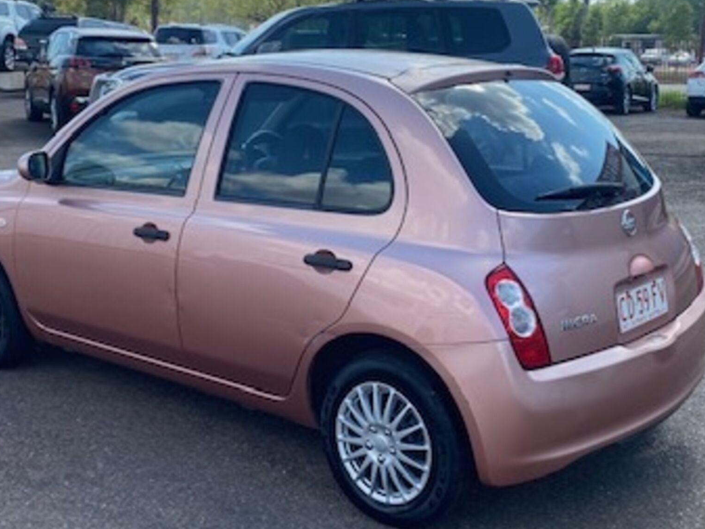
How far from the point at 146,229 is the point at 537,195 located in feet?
5.47

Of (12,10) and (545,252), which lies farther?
(12,10)

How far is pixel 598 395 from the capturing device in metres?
3.41

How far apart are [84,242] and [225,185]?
2.75 ft

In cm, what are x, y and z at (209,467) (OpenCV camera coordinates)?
(-57, 81, 411)

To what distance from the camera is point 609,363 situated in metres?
3.45

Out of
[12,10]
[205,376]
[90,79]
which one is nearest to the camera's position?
[205,376]

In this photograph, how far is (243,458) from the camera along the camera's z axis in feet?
13.7

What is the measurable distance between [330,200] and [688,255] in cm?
147

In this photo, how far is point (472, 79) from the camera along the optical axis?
3893mm

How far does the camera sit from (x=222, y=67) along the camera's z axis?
4.26 m

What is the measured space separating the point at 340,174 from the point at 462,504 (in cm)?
129

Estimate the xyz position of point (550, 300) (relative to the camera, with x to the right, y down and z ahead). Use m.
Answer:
(0.65, 0.12, 3.32)

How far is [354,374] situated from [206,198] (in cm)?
101

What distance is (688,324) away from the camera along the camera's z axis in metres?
3.85

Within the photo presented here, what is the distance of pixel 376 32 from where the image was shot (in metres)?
10.1

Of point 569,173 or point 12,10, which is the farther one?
point 12,10

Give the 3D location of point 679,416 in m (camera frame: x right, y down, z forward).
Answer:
(1.49, 0.69, 4.63)

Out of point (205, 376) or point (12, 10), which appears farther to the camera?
point (12, 10)

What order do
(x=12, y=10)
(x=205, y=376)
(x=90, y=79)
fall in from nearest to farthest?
(x=205, y=376)
(x=90, y=79)
(x=12, y=10)

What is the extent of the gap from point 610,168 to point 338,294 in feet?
3.87

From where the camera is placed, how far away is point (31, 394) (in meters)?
4.88

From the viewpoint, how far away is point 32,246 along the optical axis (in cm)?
477
